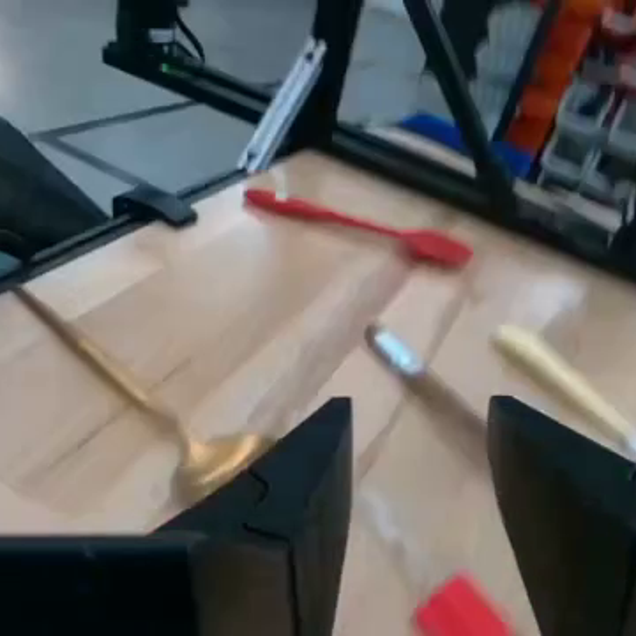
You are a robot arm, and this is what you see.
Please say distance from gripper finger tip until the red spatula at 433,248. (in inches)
15.2 inches
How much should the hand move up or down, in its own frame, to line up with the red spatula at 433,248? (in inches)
down by 2.2 inches
